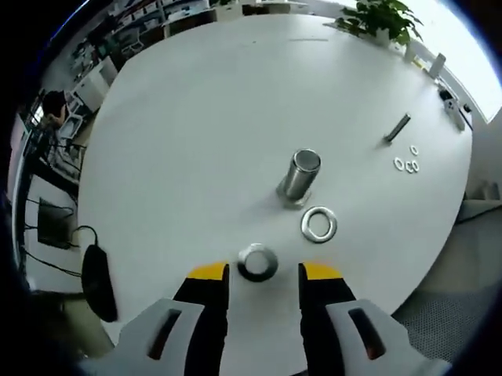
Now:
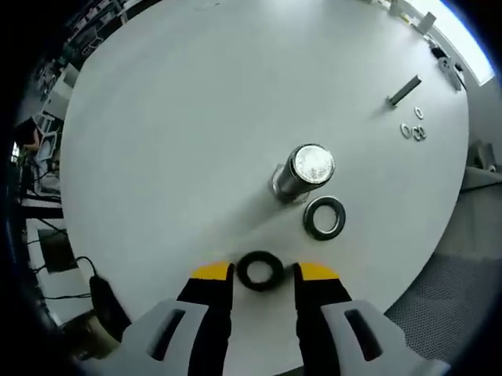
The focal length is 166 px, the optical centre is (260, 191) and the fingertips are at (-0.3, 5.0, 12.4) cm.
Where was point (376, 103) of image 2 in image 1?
[374, 140]
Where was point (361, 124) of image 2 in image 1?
[358, 156]
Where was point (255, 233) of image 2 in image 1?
[259, 229]
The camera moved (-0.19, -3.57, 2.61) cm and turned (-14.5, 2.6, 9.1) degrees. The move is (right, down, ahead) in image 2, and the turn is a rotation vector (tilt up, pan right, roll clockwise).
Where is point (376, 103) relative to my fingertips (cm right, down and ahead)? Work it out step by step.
Same point in image 1: (374, 140)
Lens distortion: too large to triangulate
Depth by eye ≈ 13.4 cm
Right of the camera ≈ 13.2 cm
Down from the camera ≈ -9.9 cm
From the fingertips = (right, down, depth) - fingertips = (13.2, -9.9, 13.4) - (-0.3, 5.0, 12.4) = (13.5, -14.9, 1.0) cm
Between the fingers? no
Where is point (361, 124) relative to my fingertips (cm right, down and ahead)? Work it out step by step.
Same point in image 1: (358, 156)
Lens distortion: too large to triangulate
Depth by eye ≈ 13.2 cm
Right of the camera ≈ 10.0 cm
Down from the camera ≈ -6.7 cm
From the fingertips = (right, down, depth) - fingertips = (10.0, -6.7, 13.2) - (-0.3, 5.0, 12.4) = (10.3, -11.7, 0.8) cm
Between the fingers? no
